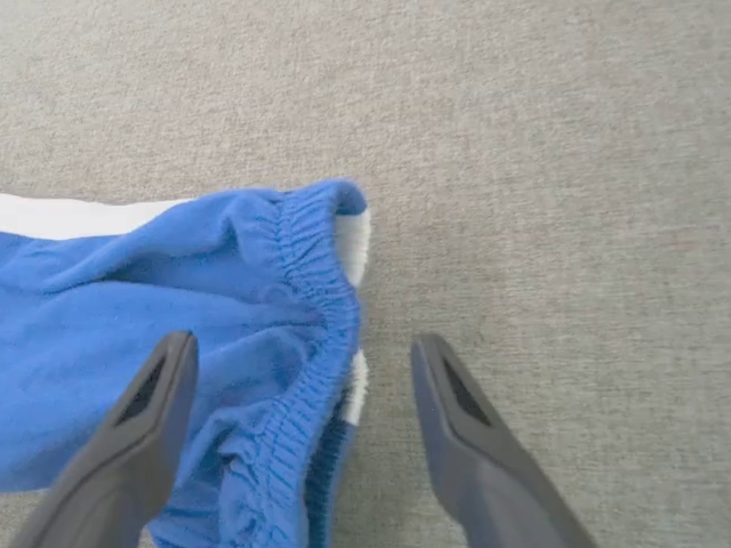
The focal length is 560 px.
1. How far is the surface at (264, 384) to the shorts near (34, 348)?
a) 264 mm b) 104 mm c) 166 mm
b
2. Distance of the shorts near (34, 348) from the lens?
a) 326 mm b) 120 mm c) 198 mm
c
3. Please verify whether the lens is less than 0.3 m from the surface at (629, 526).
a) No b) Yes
b
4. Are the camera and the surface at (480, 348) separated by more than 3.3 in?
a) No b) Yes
b
